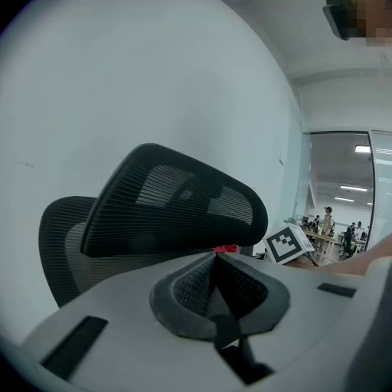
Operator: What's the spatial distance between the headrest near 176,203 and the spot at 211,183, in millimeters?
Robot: Approx. 87 mm.
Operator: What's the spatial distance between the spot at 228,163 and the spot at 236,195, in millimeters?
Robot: Approx. 195 mm.
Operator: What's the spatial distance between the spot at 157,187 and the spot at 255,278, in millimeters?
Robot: Approx. 141 mm.
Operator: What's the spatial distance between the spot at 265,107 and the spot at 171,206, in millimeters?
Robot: Approx. 772 mm.
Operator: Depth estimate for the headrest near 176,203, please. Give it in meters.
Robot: Approx. 0.174 m.
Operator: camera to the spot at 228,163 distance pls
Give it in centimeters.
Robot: Approx. 40.5 cm.
